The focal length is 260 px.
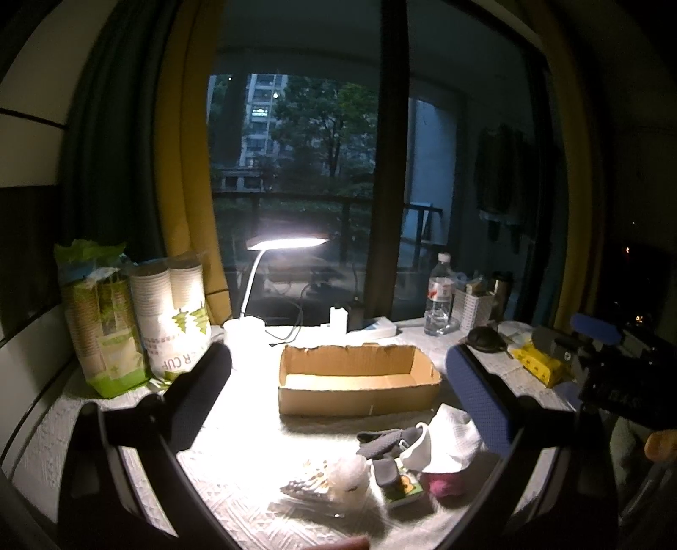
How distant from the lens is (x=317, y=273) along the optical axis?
2.468ft

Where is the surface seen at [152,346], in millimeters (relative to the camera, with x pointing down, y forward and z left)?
(125, 345, 311)

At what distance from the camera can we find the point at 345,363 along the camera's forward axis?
47.2cm

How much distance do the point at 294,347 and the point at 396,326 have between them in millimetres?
356

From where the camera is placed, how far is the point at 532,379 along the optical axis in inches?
16.69

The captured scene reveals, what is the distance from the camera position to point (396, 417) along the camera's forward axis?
0.369 m

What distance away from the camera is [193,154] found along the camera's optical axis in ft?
1.435

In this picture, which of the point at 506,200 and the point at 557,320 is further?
the point at 506,200

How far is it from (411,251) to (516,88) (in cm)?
106.1

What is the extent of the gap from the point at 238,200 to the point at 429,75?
0.776 meters

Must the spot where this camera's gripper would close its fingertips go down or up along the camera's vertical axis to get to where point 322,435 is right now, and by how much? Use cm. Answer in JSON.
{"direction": "down", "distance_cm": 20.5}

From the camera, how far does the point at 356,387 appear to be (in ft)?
1.465

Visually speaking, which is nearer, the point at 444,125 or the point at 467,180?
the point at 444,125

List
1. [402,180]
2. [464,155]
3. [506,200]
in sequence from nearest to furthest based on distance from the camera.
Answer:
[402,180] < [464,155] < [506,200]

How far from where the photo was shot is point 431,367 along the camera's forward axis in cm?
41.2

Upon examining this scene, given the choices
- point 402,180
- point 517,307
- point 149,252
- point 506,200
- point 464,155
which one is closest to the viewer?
point 149,252

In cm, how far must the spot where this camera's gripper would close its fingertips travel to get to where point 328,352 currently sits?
35.4

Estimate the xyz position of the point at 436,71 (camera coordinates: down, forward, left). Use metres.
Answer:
(-0.732, 0.676, -0.361)

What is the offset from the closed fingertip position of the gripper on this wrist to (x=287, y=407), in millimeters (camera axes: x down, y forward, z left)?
(170, 221, 75)

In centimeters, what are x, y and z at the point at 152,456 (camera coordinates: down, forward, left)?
(4.7, 4.1, 4.7)

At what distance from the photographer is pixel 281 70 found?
565 millimetres

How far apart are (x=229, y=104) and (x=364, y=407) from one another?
2.528 ft

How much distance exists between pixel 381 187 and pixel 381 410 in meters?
0.572

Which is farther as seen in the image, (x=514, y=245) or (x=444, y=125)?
(x=514, y=245)

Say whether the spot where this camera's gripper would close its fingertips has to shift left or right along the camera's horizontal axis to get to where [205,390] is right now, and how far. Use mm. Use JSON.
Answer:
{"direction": "left", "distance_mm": 48}

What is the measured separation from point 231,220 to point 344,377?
482 millimetres

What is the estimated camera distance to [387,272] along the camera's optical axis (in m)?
0.753
